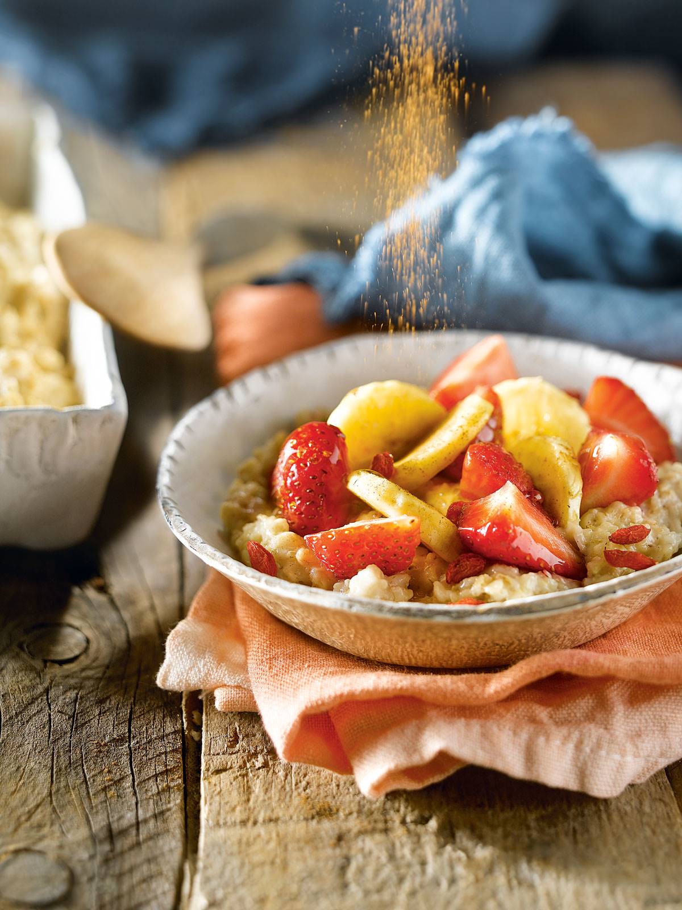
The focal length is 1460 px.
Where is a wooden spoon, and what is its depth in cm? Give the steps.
Location: (134, 284)
Edges: (46, 236), (210, 324)
Apparent size = sqrt((210 - 46)^2 + (324 - 236)^2) = 186 px
Actual size ≈ 7.4 cm
Distance = focal length * actual size / apparent size = 1460 * 7.4 / 186 = 58.1 cm
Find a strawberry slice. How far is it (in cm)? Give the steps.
Location: (518, 534)
Edges: (466, 508), (584, 568)
Apparent size = sqrt((584 - 466)^2 + (568 - 508)^2) = 132 px
Actual size ≈ 3.7 cm
Distance = focal length * actual size / apparent size = 1460 * 3.7 / 132 = 40.9 cm
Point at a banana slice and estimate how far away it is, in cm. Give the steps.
Location: (407, 506)
Edges: (352, 472), (461, 549)
Apparent size = sqrt((461 - 352)^2 + (549 - 472)^2) = 133 px
Actual size ≈ 3.8 cm
Distance = focal length * actual size / apparent size = 1460 * 3.8 / 133 = 41.7 cm
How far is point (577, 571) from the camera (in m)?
0.415
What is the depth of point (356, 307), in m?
0.594
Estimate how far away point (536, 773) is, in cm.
38.6
